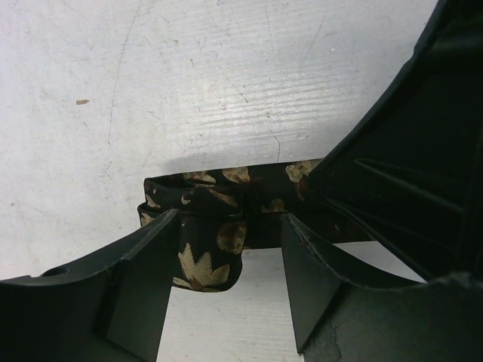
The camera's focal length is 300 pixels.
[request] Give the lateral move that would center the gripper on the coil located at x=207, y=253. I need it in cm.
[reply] Left: 1.2cm.
